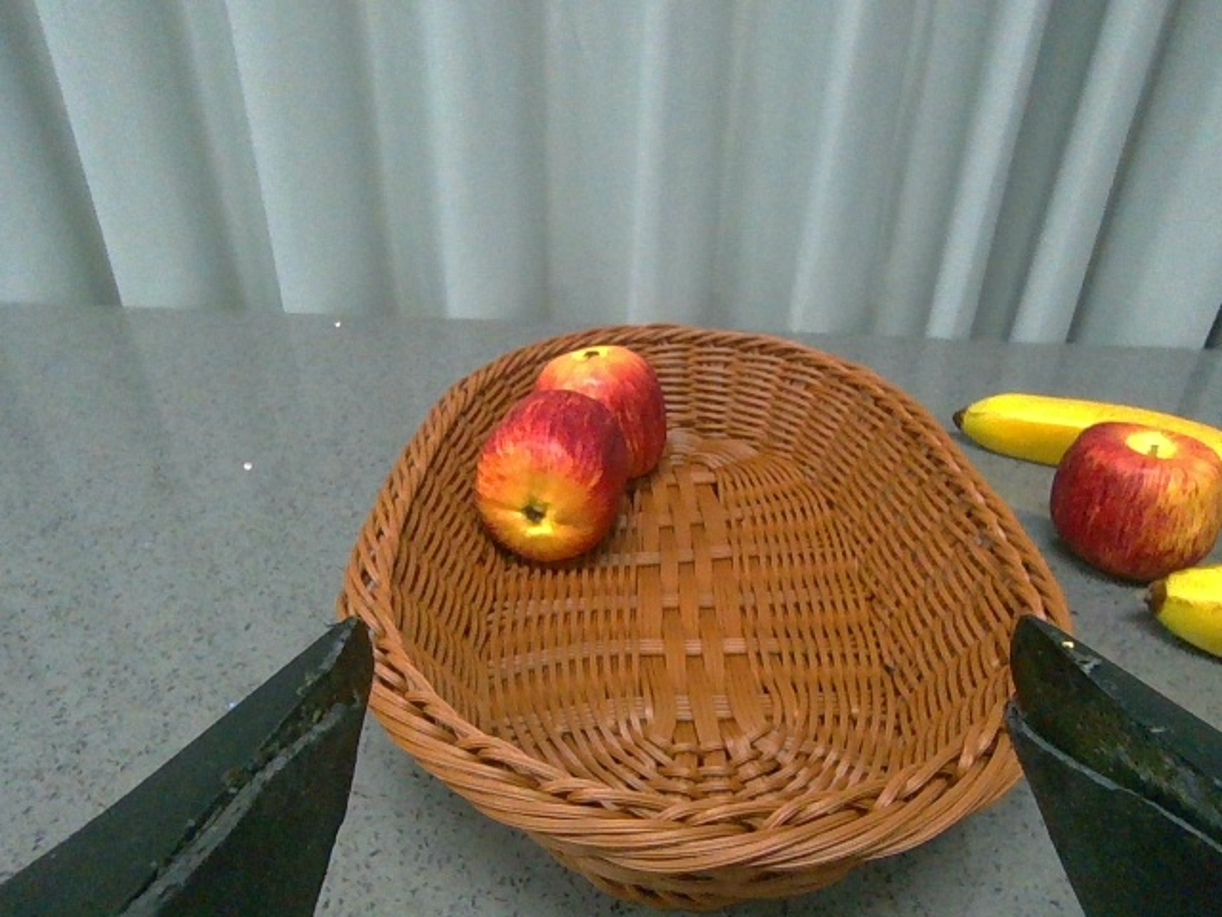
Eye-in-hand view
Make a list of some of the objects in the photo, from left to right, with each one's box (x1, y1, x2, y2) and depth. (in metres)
brown wicker basket: [338, 325, 1071, 909]; 0.280 m
red apple: [475, 390, 628, 562]; 0.301 m
red apple: [535, 346, 666, 478]; 0.360 m
yellow banana: [953, 392, 1222, 466]; 0.438 m
red apple: [1050, 422, 1222, 583]; 0.329 m
yellow banana: [1146, 565, 1222, 657]; 0.306 m

